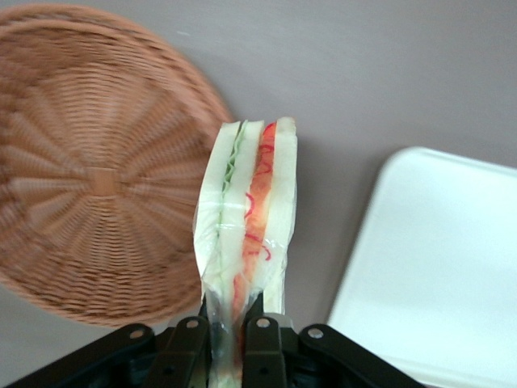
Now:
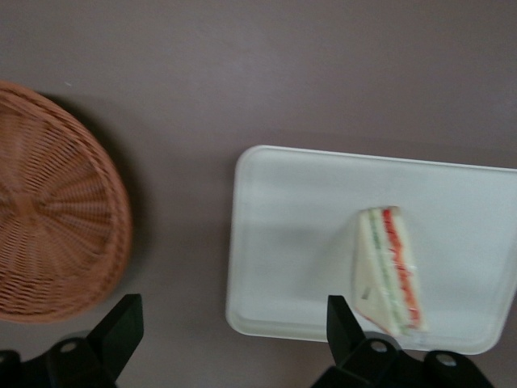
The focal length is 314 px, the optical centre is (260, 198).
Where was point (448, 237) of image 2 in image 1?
out of view
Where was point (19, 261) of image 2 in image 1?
[84, 248]
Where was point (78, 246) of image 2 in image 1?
[161, 241]
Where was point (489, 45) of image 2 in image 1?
out of view
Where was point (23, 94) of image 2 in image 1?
[145, 37]
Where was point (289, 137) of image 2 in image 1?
[455, 140]
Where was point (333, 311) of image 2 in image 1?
on the gripper
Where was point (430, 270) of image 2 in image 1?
out of view
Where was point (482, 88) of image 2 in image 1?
out of view
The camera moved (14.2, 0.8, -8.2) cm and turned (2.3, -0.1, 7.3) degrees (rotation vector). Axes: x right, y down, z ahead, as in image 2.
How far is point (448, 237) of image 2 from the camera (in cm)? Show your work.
Same point in image 1: out of view, so can't triangulate
Depth ≈ 40.2 cm
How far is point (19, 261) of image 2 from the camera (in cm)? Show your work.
Same point in image 1: (84, 248)
Lens distortion: small
With the camera's turn undone = (84, 248) rotated by (-2.3, 0.1, -7.3) degrees = (92, 283)
Disparity in x = 92 - 19 = 73 px
Pixels from centre = 92 - 260 = -168 px
Depth = (focal length * move right - pixels from centre * move ahead) / disparity = (314 * 14.2 - (-168) * (-8.2)) / 73 = (4458.8 - 1377.6) / 73 = 3081.2 / 73 = 42.2 cm
